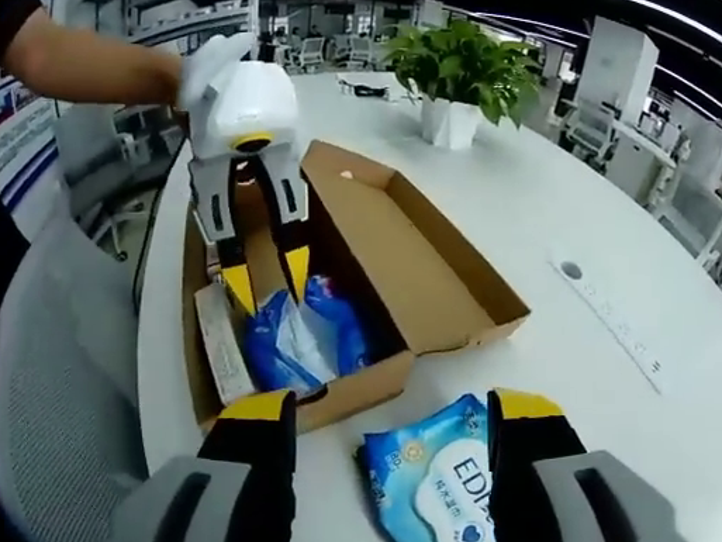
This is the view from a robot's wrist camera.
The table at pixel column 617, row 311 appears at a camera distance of 32.0 cm.
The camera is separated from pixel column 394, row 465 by 18.2 cm.
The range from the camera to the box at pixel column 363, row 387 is 19.6 cm.
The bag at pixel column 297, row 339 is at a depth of 23.4 cm.
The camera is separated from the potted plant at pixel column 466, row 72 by 49.8 cm.
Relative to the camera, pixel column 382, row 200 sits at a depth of 41.9 cm.
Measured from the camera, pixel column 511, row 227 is 44.7 cm away.
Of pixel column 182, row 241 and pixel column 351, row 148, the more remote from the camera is pixel column 351, row 148.
